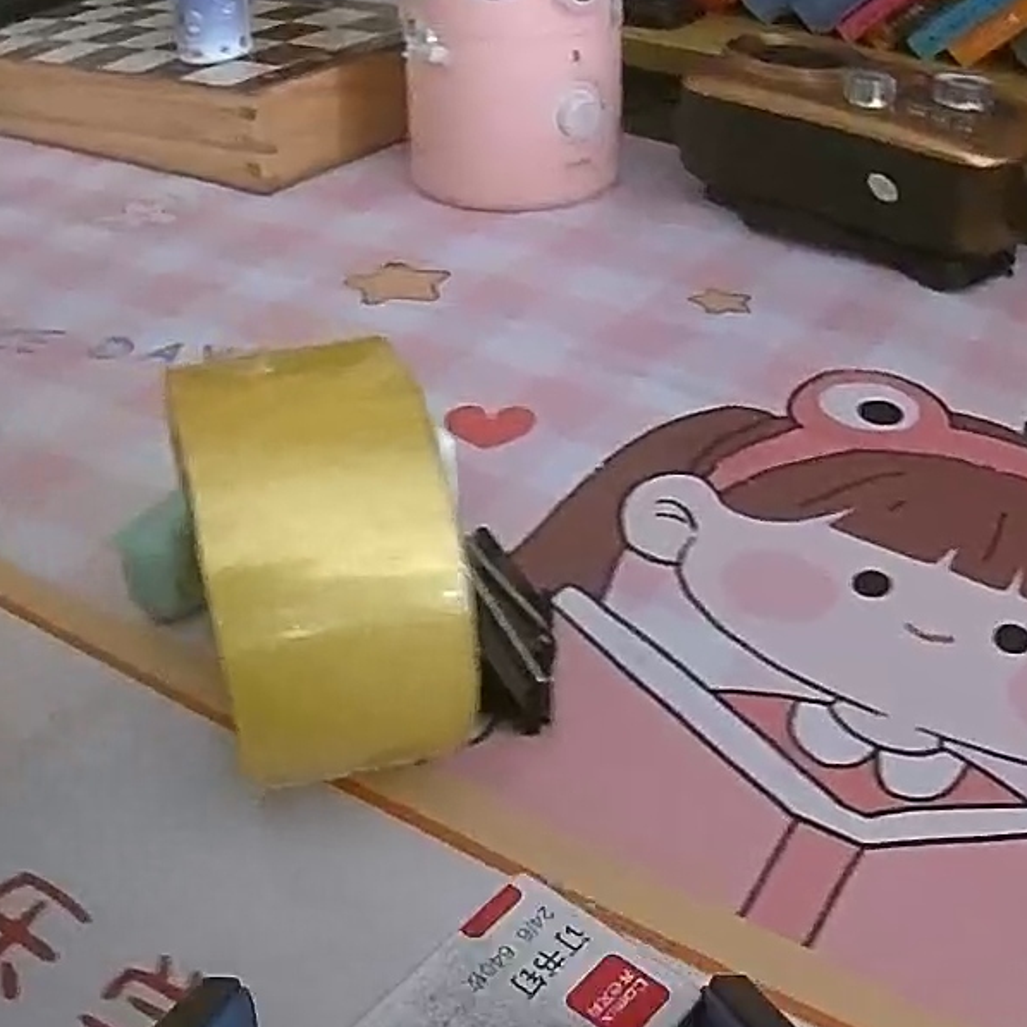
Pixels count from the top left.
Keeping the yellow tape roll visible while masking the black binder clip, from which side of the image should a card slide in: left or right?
Right

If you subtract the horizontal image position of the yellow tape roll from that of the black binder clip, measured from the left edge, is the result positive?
Yes

